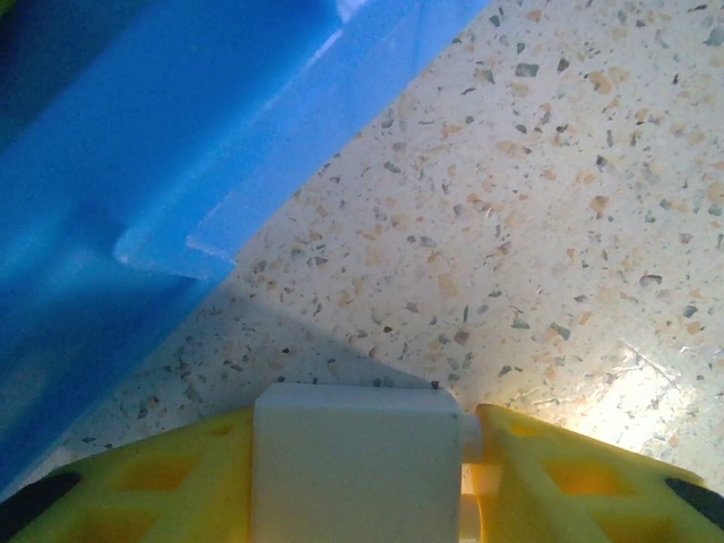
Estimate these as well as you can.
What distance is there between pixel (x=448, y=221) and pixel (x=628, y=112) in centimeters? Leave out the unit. 4.5
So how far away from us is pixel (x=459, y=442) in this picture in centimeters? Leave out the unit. 7.6
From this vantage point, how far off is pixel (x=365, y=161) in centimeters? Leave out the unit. 9.5
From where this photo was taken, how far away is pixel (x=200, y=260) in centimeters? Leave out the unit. 5.8
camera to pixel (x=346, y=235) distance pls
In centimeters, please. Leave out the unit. 9.5
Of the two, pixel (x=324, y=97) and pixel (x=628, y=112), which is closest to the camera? pixel (x=324, y=97)
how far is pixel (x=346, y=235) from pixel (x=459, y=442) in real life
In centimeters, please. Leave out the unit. 4.6
